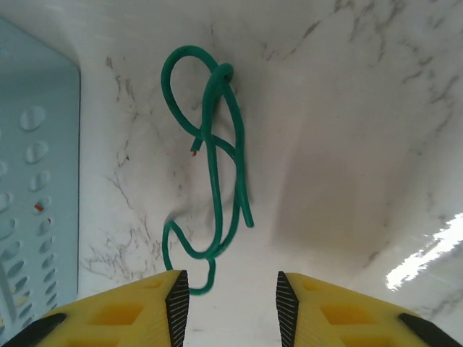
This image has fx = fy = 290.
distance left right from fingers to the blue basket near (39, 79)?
Left: 6 cm
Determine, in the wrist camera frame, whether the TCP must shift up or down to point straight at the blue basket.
Up
